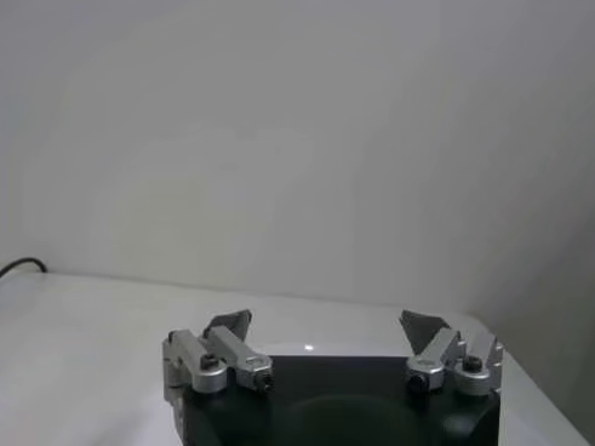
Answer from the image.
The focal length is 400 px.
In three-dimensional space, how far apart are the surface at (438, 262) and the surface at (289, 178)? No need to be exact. 250 millimetres
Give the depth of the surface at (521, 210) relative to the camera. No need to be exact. 554 millimetres
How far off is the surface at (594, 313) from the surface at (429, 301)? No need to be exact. 250 millimetres
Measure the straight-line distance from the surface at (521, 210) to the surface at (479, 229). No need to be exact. 63 millimetres
